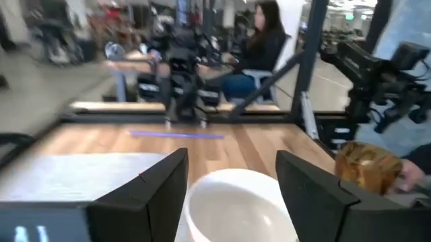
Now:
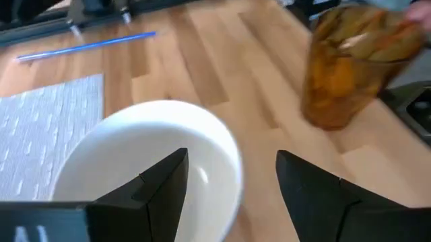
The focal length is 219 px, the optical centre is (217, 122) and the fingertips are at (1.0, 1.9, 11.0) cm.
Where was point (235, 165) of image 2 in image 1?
[286, 214]
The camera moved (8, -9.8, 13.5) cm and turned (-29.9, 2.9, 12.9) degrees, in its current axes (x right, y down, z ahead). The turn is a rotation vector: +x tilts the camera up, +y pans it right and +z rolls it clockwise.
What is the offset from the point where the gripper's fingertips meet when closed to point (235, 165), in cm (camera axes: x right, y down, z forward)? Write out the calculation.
Match in image 1: (286, 214)
Lens distortion: small
With the camera's turn undone = (286, 214) rotated by (29.9, -2.9, -12.9) degrees = (275, 80)
Disparity in y = 80 - 165 = -85 px
Pixels from centre = 80 - 122 = -42 px
Depth = (focal length * move down - pixels from centre * move ahead) / disparity = (219 * (-9.8) - (-42) * 13.5) / (-85) = (-2146.2 - (-567)) / (-85) = -1579.2 / (-85) = 18.6 cm
Right of the camera = (x - centre x) * depth / focal length = (235 - 217) * 18.6 / 219 = 1.5 cm
Down from the camera = (y - centre y) * depth / focal length = (165 - 122) * 18.6 / 219 = 3.7 cm
Offset = (right, down, depth) - fingertips = (1.5, 3.7, 18.6) - (1.0, 1.9, 11.0) = (0.5, 1.8, 7.6) cm
Between the fingers? no
